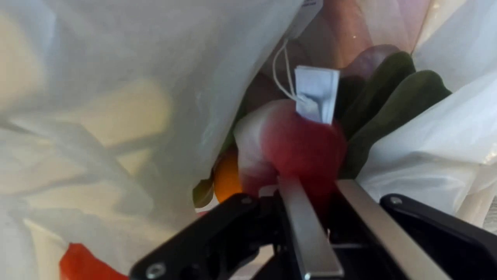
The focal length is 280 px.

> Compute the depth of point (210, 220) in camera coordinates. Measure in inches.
Point (210, 220) sits about 4.0 inches away.
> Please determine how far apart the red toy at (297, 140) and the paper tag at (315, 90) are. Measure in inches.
Somewhere around 0.9 inches.
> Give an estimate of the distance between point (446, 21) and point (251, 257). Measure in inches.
They're about 8.0 inches apart.
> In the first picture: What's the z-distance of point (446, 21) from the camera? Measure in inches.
It's roughly 7.7 inches from the lens.
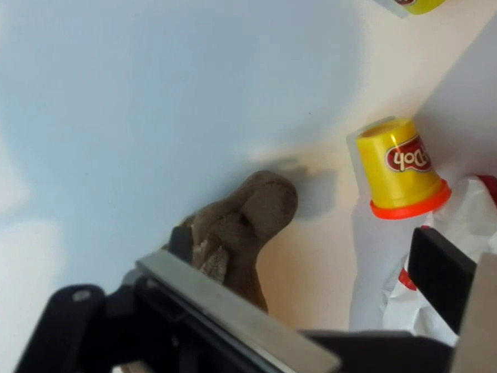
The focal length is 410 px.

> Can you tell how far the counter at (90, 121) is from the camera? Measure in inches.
It's 10.5 inches away.
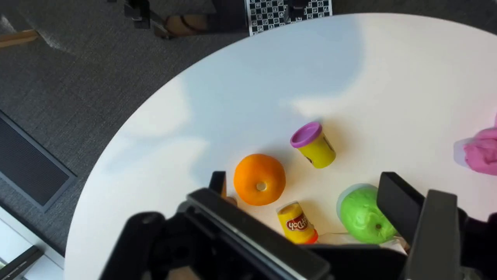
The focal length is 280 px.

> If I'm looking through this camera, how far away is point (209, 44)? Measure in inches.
The camera is 46.3 inches from point (209, 44).
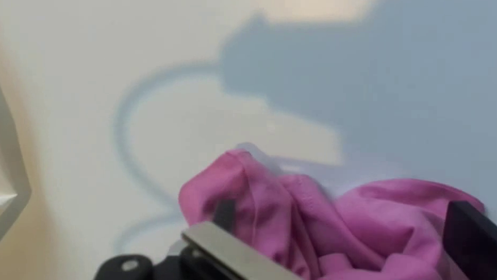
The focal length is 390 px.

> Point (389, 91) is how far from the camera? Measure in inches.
About 7.9 inches.
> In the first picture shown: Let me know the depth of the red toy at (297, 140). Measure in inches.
Depth: 5.1 inches.
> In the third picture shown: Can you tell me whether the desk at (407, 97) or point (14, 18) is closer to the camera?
It looks like the desk at (407, 97) is nearer.
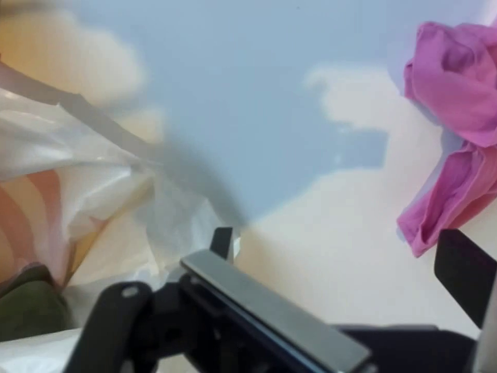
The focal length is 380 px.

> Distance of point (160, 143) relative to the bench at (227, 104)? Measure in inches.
Roughly 2.2 inches.
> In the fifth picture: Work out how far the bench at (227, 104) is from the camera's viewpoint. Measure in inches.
I'd estimate 10.6 inches.
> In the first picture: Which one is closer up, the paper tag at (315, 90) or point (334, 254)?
It looks like point (334, 254) is nearer.
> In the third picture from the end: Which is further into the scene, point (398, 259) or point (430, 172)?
Point (430, 172) is the farther one.
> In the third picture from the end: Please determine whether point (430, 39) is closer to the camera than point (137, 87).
Yes
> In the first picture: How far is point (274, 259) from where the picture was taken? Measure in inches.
Looks like 3.5 inches.
